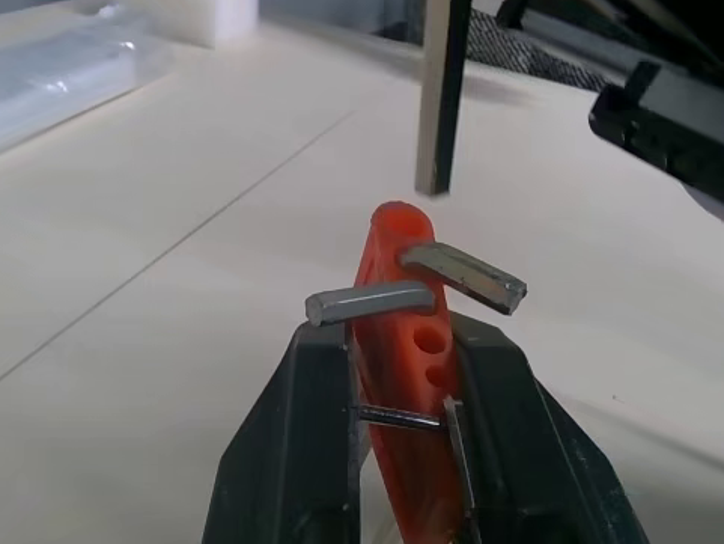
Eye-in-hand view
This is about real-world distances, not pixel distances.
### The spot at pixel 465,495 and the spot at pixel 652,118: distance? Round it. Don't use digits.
Eight centimetres.

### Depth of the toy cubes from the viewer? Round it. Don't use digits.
Not in view.

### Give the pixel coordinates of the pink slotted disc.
Can't see any pink slotted disc.

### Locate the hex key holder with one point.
405,371

